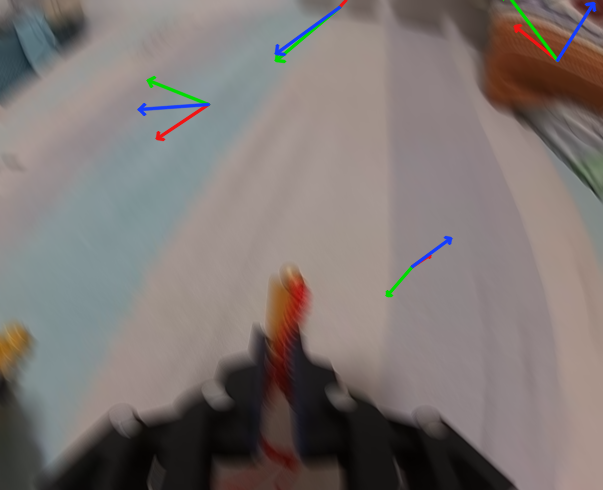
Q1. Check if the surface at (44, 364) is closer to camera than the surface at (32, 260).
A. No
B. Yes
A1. B

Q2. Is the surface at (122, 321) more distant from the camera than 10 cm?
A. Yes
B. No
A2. A

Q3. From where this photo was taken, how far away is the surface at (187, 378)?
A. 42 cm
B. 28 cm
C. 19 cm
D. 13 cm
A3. D

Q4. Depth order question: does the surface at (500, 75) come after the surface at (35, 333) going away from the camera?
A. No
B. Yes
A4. B

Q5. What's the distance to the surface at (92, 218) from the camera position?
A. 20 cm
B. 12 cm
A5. A

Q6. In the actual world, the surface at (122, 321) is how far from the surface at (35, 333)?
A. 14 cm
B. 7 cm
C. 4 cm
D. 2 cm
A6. B

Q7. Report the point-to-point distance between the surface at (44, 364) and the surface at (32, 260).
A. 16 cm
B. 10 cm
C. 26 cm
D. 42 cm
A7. B

